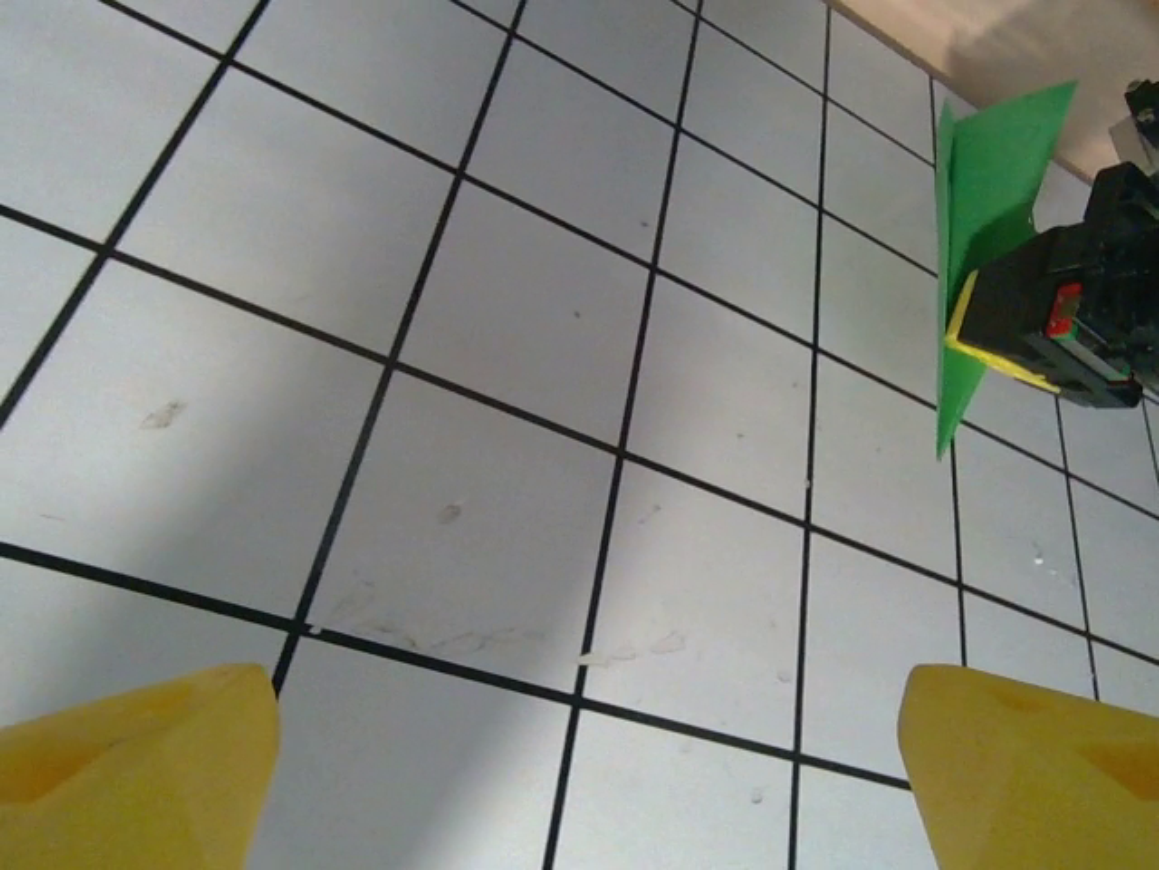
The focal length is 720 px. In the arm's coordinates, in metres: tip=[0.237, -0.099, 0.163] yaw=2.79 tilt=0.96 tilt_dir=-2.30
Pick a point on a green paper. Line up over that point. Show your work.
Green paper: at (996, 153)
Going straight down, the gripper lands at: (354, 724)
Gap right in the picture ≈ 0.247 m
Gap up in the picture ≈ 0.250 m
Picture right, in the arm's axes = (cos(yaw), sin(yaw)) = (cos(2.79), sin(2.79)) = (-0.939, 0.344)
Picture up, in the arm's axes = (-sin(yaw), cos(yaw)) = (-0.344, -0.939)
Move = gap right × picture right + gap up × picture up = 0.247 × (-0.939, 0.344) + 0.250 × (-0.344, -0.939) = (-0.318, -0.150) m
Target = tip + move = (0.237, -0.099) + (-0.318, -0.150) = (-0.081, -0.249) m
Distance to move = √((-0.318)² + (-0.150)²) = 0.352 m
Already lined up (within 0.02 m)? 0.352 ≥ 0.02, so no
